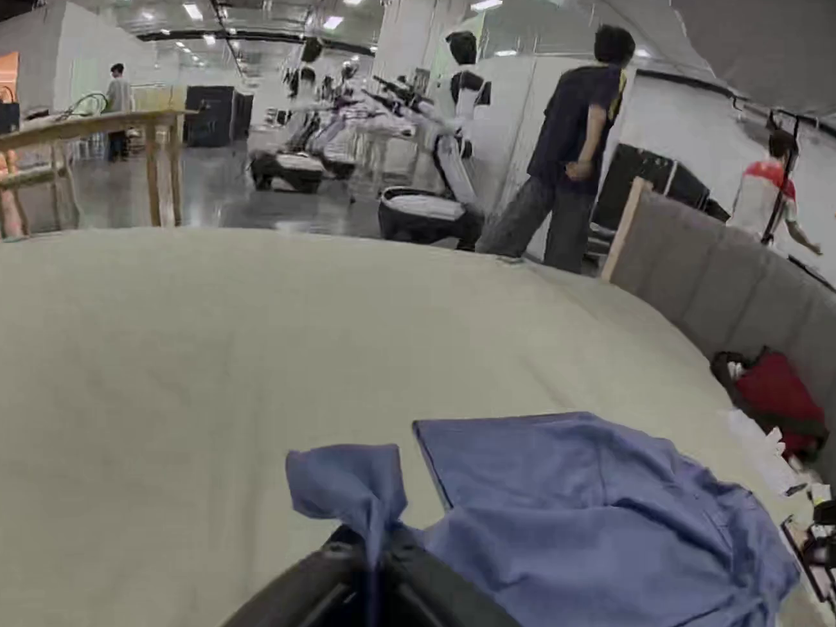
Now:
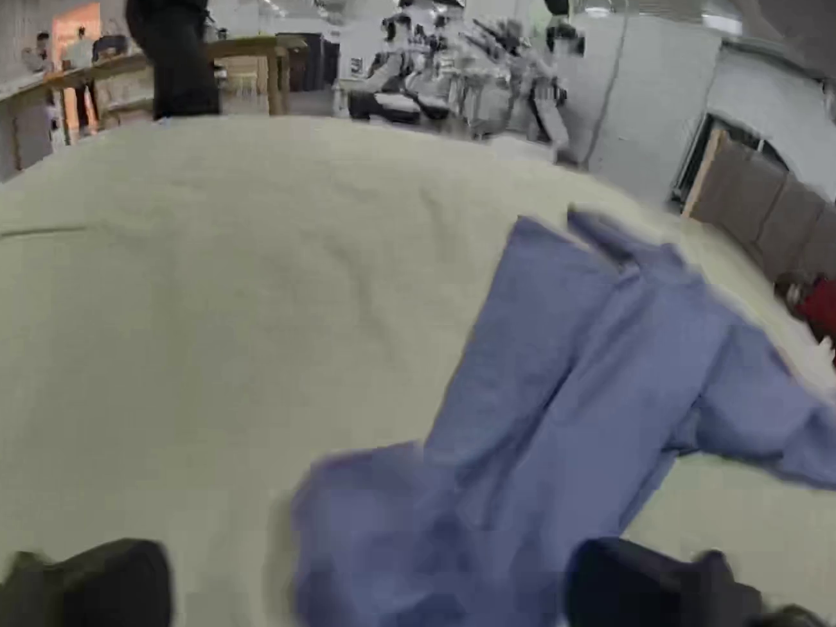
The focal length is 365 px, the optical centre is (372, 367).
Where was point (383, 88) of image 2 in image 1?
[288, 146]
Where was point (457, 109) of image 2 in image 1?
[364, 162]
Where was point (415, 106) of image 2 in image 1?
[319, 165]
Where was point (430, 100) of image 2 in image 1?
[335, 155]
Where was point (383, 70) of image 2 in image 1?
[287, 129]
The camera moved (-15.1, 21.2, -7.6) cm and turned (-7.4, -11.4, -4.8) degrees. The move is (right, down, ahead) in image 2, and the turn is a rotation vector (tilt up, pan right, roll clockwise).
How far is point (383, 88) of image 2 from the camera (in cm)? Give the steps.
Same point in image 1: (288, 146)
Lens distortion: too large to triangulate
Depth by eye ≈ 301.7 cm
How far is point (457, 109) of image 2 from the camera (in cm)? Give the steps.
Same point in image 1: (364, 162)
Lens distortion: too large to triangulate
Depth by eye ≈ 374.8 cm
